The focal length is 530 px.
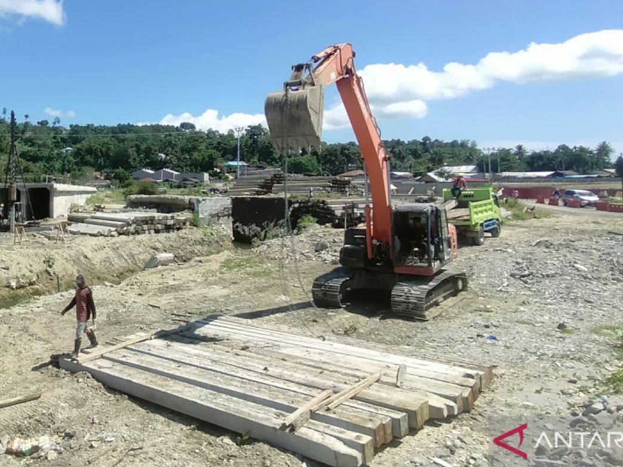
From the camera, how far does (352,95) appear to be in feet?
29.3

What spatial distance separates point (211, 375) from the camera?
228 inches

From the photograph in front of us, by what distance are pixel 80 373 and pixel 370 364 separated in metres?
3.51

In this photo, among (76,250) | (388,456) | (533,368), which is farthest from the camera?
(76,250)

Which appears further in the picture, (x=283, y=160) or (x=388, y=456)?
(x=283, y=160)

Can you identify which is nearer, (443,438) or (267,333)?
(443,438)

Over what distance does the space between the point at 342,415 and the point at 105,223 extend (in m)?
15.5

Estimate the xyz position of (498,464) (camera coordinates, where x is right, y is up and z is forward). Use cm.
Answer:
(156, -193, 443)

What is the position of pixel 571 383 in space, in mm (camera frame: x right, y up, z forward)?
(3029, -1746, 6208)

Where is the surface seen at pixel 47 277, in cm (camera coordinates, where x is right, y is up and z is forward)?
(-610, -101, 1202)

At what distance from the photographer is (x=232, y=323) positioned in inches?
323

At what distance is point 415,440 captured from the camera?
4820 mm

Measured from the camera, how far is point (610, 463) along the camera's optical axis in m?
4.34

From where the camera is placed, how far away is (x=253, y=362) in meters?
6.16

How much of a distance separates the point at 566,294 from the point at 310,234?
32.7ft

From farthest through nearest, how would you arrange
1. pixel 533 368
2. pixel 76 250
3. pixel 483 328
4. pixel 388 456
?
pixel 76 250 > pixel 483 328 > pixel 533 368 > pixel 388 456

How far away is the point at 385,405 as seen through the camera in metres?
4.93

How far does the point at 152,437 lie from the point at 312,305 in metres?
5.82

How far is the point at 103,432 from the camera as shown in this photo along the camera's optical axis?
5.04 m

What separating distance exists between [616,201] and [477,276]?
2728 cm

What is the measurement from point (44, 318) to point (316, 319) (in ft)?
16.8

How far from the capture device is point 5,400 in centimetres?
565

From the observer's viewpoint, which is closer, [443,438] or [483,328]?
[443,438]
